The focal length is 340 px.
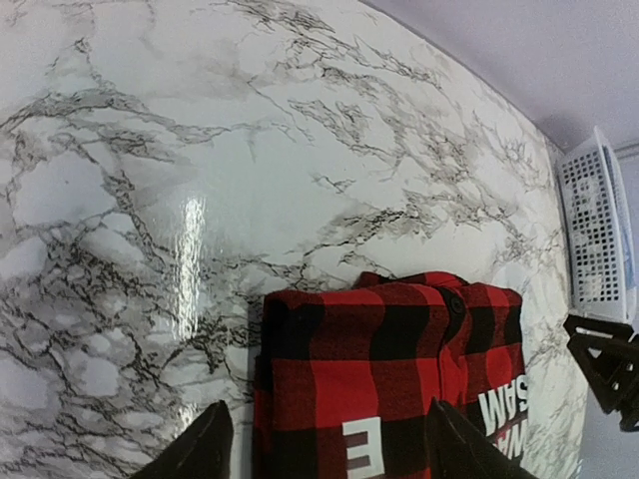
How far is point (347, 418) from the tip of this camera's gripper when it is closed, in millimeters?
88

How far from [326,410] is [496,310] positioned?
177 millimetres

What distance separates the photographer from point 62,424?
0.391 ft

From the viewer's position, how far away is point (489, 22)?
1.009ft

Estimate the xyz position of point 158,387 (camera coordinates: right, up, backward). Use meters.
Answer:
(-0.088, -0.074, -0.152)

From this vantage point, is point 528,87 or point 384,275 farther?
point 528,87

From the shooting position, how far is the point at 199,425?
7.6 centimetres

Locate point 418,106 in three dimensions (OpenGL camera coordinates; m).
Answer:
(0.090, 0.135, -0.298)

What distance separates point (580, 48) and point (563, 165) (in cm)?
23.3

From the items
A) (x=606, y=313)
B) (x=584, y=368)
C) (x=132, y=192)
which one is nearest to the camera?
(x=132, y=192)

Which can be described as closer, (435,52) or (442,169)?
(442,169)

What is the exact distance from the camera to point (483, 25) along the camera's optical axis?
0.314 m

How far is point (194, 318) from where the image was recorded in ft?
0.552

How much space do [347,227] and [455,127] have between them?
197 millimetres

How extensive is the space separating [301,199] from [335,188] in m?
0.030

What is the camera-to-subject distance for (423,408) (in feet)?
0.633

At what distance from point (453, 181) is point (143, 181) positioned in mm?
270

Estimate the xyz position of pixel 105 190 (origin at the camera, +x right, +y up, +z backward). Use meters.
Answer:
(-0.116, 0.030, -0.150)

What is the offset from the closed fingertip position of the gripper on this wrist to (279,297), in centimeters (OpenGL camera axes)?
(-2.4, 2.8, -7.2)

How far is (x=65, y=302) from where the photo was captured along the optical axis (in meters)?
0.132

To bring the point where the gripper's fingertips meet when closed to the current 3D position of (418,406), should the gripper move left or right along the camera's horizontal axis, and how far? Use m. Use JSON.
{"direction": "right", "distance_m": 0.058}

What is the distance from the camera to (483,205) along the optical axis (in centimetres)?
33.6

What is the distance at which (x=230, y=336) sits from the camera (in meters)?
0.178

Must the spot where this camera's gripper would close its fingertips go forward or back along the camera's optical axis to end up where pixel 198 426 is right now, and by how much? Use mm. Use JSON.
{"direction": "back", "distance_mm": 18}

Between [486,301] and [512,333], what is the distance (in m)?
0.068

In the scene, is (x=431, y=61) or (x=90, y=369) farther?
(x=431, y=61)

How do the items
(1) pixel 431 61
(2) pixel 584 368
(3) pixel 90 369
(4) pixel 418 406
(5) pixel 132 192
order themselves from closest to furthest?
1. (3) pixel 90 369
2. (5) pixel 132 192
3. (4) pixel 418 406
4. (2) pixel 584 368
5. (1) pixel 431 61
